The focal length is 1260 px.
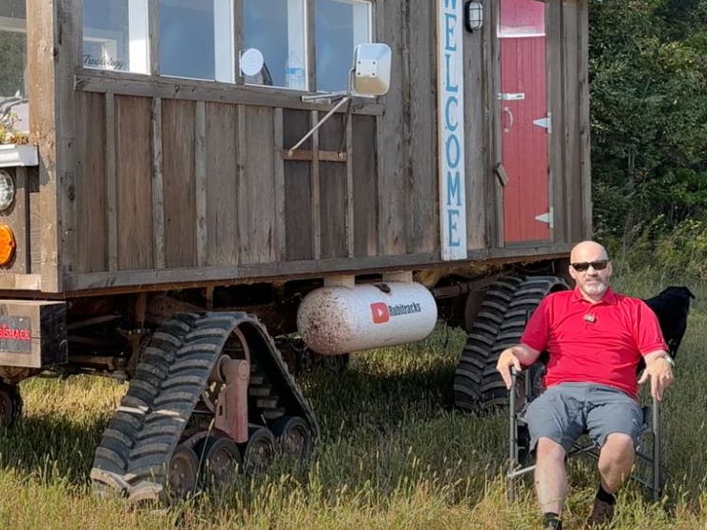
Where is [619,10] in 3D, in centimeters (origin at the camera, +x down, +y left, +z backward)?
(-406, -423, -1999)

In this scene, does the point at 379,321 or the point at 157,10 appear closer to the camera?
the point at 157,10

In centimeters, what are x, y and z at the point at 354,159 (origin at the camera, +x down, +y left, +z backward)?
(-66, -1, -780)

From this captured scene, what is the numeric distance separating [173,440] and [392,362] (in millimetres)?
5597

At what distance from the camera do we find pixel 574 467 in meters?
6.81

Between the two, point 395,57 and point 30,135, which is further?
point 395,57

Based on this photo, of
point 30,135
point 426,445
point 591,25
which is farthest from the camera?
point 591,25

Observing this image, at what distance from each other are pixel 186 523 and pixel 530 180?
4885 mm

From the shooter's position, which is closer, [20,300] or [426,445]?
[20,300]

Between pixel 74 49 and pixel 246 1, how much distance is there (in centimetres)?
139

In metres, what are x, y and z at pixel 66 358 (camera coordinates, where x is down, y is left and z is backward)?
(0.43, 1.31, -5.76)

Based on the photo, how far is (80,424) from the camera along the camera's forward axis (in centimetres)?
821

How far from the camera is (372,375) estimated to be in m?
10.6

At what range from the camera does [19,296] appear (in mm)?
6063

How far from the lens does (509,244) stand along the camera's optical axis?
374 inches

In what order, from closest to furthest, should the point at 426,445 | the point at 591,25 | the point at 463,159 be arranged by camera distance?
the point at 426,445
the point at 463,159
the point at 591,25

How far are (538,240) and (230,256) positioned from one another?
3690 millimetres

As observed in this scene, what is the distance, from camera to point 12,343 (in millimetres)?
5737

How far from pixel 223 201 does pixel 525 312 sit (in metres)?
3.44

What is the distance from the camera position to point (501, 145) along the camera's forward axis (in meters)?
9.32

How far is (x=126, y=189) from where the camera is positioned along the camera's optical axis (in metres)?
6.19

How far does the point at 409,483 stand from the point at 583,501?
0.86 m

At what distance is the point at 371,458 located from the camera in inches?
265
